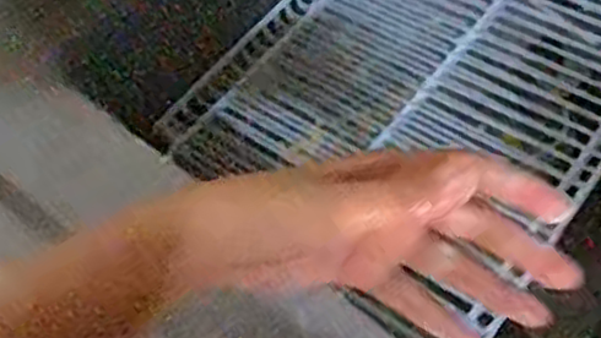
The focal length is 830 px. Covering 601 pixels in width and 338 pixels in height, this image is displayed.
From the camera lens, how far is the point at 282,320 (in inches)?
20.20

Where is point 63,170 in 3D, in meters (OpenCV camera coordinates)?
(-0.196, 0.001, 0.691)

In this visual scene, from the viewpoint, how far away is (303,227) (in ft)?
1.125

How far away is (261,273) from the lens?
35.4 cm

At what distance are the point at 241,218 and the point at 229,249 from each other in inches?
0.53

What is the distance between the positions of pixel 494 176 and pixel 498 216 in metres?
0.018

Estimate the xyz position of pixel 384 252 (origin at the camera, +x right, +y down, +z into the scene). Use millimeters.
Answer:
(37, 37, 366)

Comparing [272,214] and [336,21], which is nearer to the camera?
[272,214]

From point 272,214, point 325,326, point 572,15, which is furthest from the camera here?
point 572,15

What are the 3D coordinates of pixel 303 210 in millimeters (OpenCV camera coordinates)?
(1, 17, 343)

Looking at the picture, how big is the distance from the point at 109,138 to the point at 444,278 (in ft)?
1.323

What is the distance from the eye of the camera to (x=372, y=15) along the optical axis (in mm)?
858

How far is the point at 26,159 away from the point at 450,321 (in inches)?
16.42

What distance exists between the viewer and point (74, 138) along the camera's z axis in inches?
26.79

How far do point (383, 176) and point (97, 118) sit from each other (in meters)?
0.397

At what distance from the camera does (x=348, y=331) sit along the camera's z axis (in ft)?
1.699

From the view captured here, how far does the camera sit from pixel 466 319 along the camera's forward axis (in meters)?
0.372

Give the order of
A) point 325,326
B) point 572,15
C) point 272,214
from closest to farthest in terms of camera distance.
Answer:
point 272,214 → point 325,326 → point 572,15

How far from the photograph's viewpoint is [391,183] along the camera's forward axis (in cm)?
34.4

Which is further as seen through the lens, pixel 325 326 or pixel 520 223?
pixel 325 326

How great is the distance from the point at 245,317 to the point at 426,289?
0.166 m

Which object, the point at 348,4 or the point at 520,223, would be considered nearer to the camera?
the point at 520,223

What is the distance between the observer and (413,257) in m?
0.366
